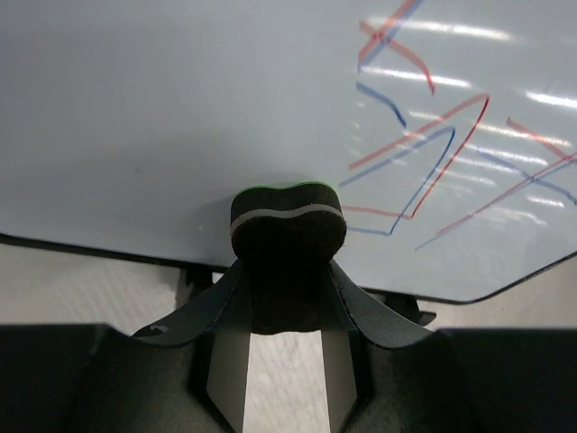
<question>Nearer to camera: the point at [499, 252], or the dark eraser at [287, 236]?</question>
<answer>The dark eraser at [287, 236].</answer>
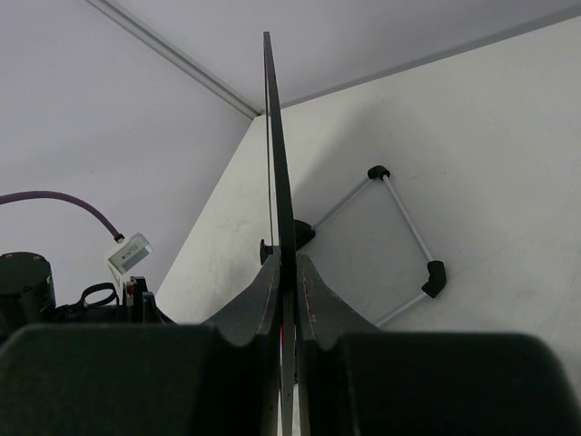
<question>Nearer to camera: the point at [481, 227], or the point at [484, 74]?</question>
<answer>The point at [481, 227].</answer>
